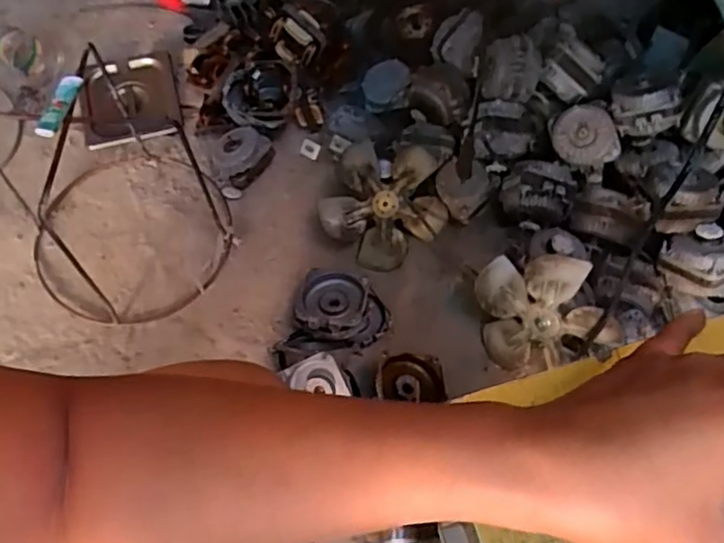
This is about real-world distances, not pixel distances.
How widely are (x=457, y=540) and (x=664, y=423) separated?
484 millimetres

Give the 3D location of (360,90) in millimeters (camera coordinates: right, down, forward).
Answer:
(-3, -297, 1039)

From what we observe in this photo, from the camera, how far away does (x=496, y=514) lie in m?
0.235

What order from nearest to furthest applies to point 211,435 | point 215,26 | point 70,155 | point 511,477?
point 511,477 < point 211,435 < point 70,155 < point 215,26

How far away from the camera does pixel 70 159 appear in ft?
3.310

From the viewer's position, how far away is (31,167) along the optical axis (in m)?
0.993

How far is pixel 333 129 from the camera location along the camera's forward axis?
36.85 inches

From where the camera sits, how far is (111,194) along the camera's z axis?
3.159ft

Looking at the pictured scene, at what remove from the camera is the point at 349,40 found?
39.23 inches

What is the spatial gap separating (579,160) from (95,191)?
0.701m

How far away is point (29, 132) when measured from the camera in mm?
1007

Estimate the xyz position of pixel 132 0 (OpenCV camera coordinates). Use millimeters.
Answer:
(-430, -509, 1190)

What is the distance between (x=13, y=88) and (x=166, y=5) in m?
0.309

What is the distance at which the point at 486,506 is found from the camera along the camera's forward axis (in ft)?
0.769

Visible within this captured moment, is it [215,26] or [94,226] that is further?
[215,26]

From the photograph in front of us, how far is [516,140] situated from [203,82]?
51.4 centimetres

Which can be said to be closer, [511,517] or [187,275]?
[511,517]

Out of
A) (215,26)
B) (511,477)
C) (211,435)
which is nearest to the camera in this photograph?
(511,477)

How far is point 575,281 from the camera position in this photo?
0.727 metres

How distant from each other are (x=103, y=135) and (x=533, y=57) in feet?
2.193

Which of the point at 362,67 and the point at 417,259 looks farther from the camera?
the point at 362,67

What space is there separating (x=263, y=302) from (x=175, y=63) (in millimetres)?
474

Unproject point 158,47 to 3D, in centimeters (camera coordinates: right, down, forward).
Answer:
(-35.6, -39.3, 111.1)
